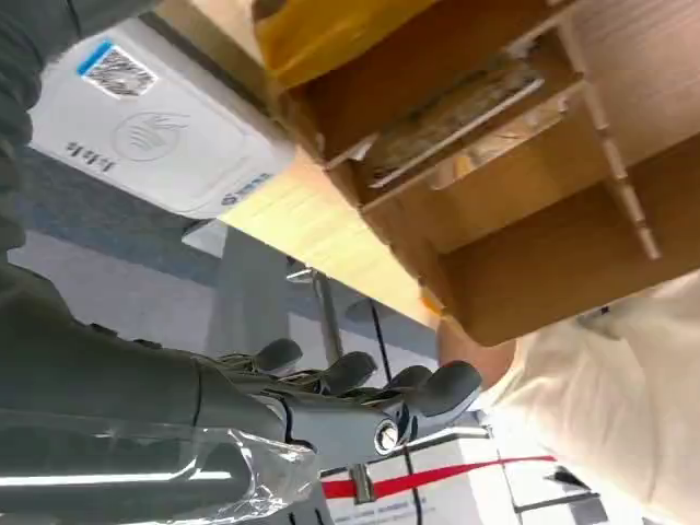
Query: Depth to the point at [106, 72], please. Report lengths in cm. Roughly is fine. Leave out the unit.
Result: 20
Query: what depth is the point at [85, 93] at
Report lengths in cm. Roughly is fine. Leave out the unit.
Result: 20
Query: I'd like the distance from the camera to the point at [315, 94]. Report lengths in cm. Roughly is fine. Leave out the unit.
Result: 21
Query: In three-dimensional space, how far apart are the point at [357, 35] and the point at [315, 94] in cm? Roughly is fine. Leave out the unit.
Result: 3
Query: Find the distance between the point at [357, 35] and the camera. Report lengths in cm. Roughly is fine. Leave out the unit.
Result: 19
